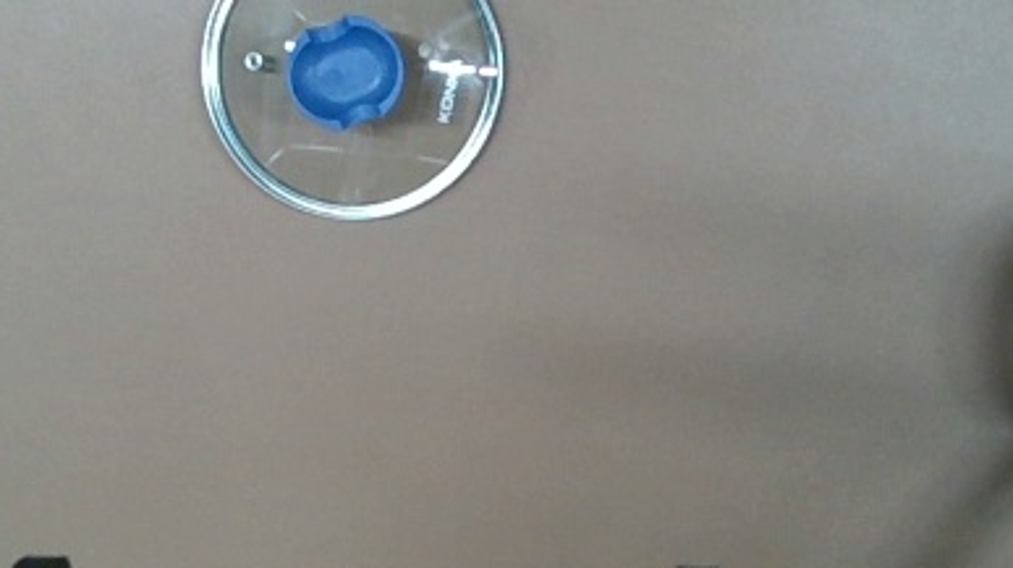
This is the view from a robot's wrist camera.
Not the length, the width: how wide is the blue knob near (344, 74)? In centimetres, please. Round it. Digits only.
6
